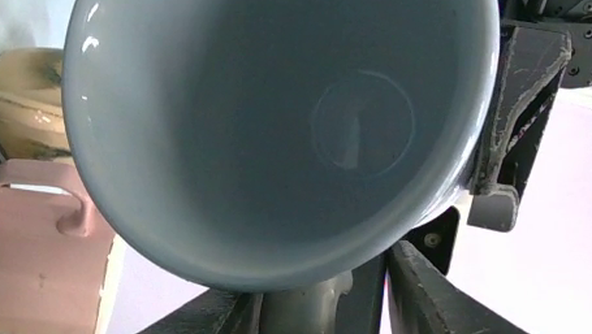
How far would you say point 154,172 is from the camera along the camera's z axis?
0.367 feet

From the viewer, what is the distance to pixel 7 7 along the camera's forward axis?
1.323ft

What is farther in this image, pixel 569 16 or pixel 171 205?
pixel 569 16

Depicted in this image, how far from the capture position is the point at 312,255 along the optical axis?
0.096 m

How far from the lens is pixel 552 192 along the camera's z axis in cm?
89.1

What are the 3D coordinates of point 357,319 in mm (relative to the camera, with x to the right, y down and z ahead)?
(13, 32, 116)

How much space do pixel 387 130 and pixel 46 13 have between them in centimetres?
43.7

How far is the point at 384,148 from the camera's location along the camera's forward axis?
0.482ft

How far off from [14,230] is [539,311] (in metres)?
0.740

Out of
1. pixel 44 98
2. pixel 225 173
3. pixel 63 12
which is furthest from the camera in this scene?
pixel 63 12

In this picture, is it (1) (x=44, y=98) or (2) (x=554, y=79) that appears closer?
(2) (x=554, y=79)

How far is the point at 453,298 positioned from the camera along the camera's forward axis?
3.79 inches

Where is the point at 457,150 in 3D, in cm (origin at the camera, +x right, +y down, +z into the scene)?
(2.6, -0.3, 9.0)

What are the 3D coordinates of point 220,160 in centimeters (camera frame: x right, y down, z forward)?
(-1.7, -0.1, 13.2)

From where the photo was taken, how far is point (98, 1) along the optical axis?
103 mm

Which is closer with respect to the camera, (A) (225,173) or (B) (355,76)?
(A) (225,173)

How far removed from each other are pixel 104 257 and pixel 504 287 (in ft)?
2.189

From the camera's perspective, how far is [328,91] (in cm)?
15.8

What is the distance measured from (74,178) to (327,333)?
0.202 meters

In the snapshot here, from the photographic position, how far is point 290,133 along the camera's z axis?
153 millimetres

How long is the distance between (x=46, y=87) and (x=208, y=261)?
1.104 feet

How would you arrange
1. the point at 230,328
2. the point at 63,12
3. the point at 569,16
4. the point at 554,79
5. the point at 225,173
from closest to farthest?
the point at 230,328 < the point at 225,173 < the point at 554,79 < the point at 569,16 < the point at 63,12

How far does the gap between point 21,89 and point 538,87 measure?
33.2 cm
